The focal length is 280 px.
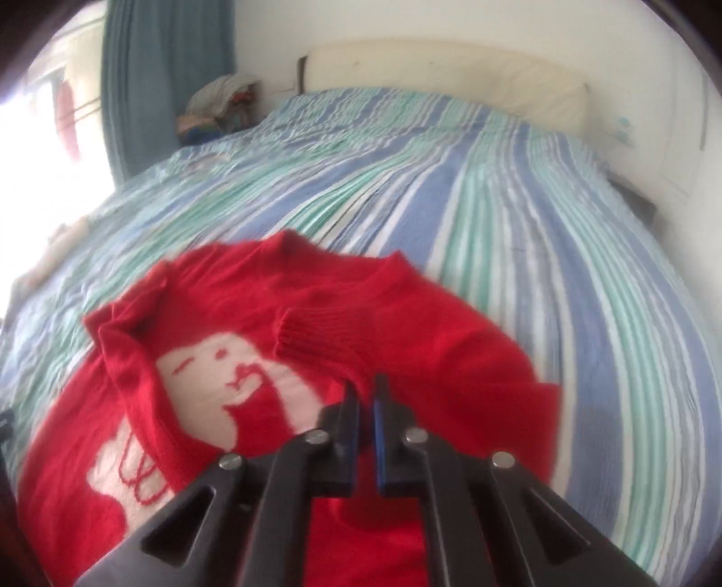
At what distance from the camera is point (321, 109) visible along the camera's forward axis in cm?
111.1

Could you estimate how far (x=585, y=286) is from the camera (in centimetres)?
23.2

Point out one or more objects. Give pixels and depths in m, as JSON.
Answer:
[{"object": "sweater", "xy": [253, 316], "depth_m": 0.219}]

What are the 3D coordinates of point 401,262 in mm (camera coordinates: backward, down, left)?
(-238, -43, -32)

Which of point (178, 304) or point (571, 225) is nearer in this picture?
point (178, 304)

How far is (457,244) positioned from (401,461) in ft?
0.833

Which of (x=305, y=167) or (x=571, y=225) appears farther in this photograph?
(x=305, y=167)

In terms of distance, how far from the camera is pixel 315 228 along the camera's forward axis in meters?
0.325

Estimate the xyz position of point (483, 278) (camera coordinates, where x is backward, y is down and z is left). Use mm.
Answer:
(-240, -31, -111)

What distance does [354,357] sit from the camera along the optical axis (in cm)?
17.4

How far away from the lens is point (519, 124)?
2.837ft

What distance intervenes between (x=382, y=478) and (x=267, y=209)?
1.321 feet

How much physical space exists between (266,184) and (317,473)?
1.726ft

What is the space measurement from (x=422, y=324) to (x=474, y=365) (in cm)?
4.8

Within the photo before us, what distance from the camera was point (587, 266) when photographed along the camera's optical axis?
25.9 centimetres

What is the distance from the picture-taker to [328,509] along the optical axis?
11.7 cm

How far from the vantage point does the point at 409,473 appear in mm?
66

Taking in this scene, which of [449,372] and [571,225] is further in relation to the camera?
[571,225]
